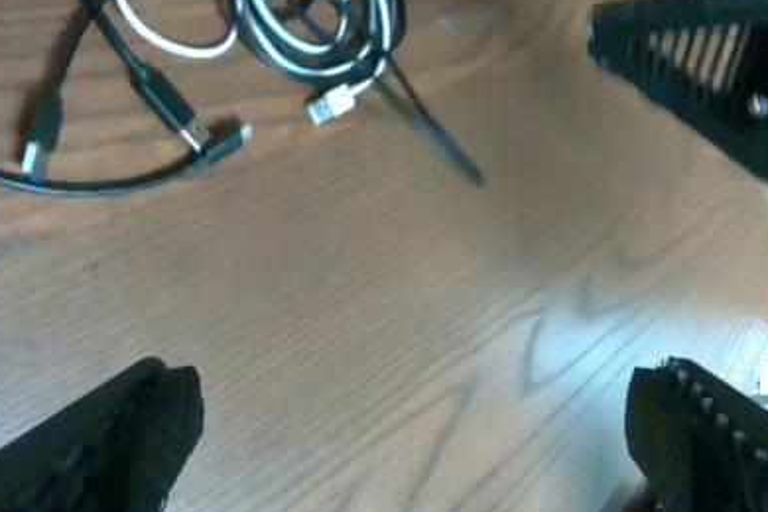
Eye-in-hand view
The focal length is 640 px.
Query: At what distance from the camera does the plug at (337, 101) appear?
Result: 36.3 centimetres.
Query: Should the end effector go left or right so it's aligned with the plug at (337, 101)?
Result: Left.
